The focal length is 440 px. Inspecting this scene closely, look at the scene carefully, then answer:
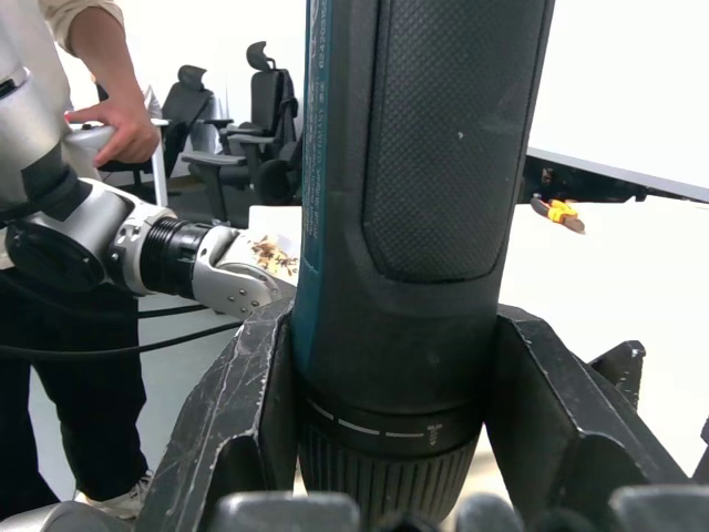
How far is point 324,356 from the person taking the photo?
72mm

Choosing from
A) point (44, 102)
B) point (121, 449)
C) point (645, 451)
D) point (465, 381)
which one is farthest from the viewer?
point (121, 449)

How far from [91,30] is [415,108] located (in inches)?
27.40

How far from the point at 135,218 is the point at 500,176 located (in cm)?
27.6

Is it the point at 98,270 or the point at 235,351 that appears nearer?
the point at 235,351

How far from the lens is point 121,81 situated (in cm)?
58.8

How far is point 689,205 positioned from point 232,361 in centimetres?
77.1

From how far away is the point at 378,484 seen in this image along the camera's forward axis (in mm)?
79

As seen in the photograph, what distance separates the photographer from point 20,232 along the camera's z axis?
0.256m

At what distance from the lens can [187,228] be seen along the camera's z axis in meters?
0.282

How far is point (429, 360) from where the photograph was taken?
0.231 ft

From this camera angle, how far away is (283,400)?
0.069m

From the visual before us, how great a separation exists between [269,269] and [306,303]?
0.643 ft

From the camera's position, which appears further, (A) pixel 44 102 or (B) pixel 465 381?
(A) pixel 44 102

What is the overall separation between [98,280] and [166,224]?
55 mm

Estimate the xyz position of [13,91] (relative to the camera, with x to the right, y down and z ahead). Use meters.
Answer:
(-0.179, -0.090, 0.224)

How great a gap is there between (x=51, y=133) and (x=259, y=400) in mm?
268

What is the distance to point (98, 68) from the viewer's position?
585 millimetres

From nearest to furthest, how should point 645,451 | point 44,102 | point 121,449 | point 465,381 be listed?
1. point 645,451
2. point 465,381
3. point 44,102
4. point 121,449

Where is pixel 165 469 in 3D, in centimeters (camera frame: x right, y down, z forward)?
(-2.5, 2.7, 5.6)

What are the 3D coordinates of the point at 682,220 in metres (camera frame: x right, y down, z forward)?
(0.469, -0.063, 0.620)

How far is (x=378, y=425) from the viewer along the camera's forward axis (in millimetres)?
74
